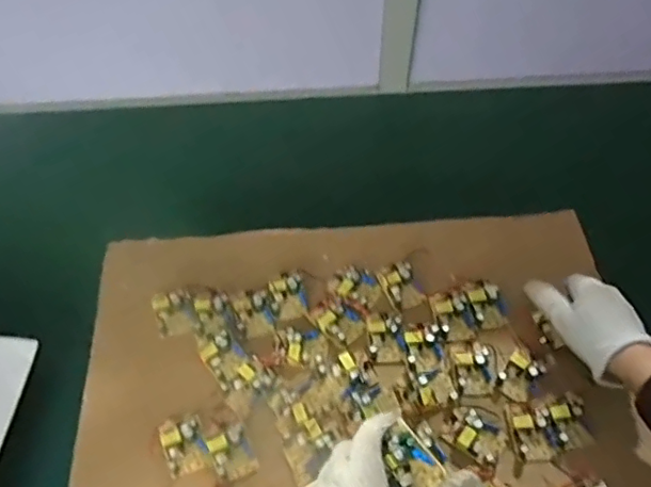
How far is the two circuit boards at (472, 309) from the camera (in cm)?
58.9
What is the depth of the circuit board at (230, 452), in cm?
51.1
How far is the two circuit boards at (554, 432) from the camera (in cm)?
52.1
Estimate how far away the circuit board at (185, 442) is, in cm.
51.5
